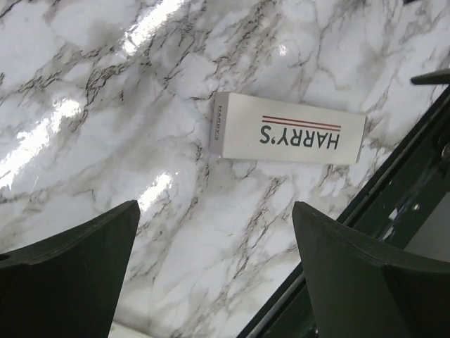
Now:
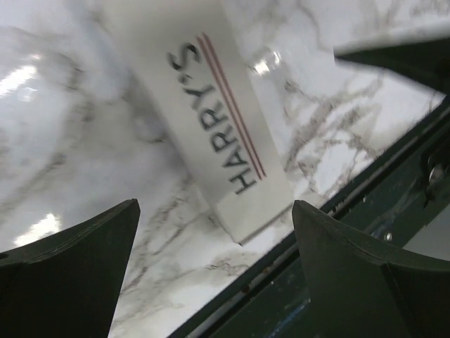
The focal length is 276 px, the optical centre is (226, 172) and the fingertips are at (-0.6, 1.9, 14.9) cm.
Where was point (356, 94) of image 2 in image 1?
[369, 110]
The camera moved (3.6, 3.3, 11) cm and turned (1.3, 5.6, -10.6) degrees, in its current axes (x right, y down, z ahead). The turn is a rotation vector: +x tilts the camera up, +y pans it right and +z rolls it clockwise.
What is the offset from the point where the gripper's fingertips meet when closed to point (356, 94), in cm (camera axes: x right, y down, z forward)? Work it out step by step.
Same point in image 1: (369, 110)
Lens distortion: small
Without the rotation = (369, 110) rotated by (-1.3, -5.6, 10.6) degrees = (344, 143)
Shift in y = 143 - 94 = 49 px
Pixels from centre = 143 - 172 = -29 px
Depth = (focal length * move down - pixels from centre * move ahead) / shift = (276 * 3.3 - (-29) * 11) / 49 = (910.8 - (-319)) / 49 = 1229.8 / 49 = 25.1 cm
Right of the camera = (x - centre x) * depth / focal length = (356 - 226) * 25.1 / 276 = 11.8 cm
Down from the camera = (y - centre y) * depth / focal length = (94 - 172) * 25.1 / 276 = -7.1 cm
Offset = (right, down, depth) - fingertips = (11.8, -7.1, 25.1) - (-0.6, 1.9, 14.9) = (12.4, -9.0, 10.2) cm
If I closed now, would that point be between the fingertips? no
